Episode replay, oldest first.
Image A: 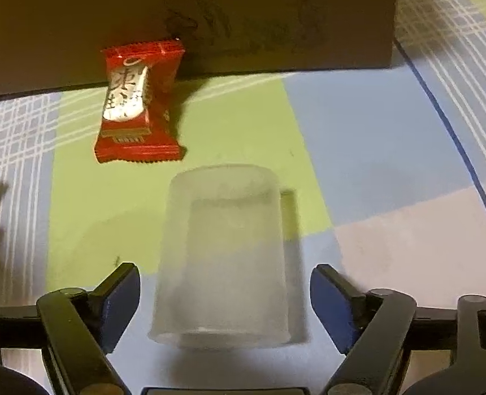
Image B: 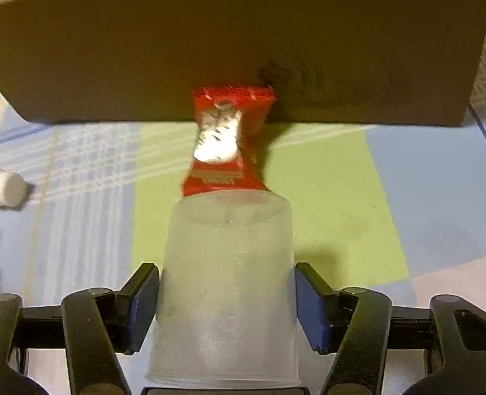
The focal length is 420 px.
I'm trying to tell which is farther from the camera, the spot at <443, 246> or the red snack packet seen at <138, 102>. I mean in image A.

red snack packet seen at <138, 102>

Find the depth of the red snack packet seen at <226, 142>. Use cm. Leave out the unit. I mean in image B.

22.9

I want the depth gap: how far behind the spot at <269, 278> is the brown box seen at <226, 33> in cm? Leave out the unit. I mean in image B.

8.0

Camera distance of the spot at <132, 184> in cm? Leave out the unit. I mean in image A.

22.1

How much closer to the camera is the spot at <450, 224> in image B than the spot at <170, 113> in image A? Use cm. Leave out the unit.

3.5

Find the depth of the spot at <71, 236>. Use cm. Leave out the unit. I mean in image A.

21.4

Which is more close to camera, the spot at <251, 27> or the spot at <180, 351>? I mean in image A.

spot at <180, 351>

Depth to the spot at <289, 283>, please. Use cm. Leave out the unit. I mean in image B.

12.9

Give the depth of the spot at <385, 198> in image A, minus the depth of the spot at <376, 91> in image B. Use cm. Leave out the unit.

-3.3

